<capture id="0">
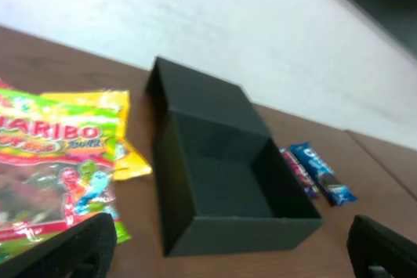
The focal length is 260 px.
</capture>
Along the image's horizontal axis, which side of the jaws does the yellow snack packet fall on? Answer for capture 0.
Left.
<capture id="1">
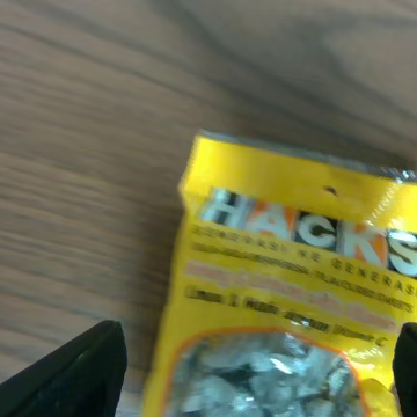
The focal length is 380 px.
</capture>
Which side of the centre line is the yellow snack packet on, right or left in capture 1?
Right.
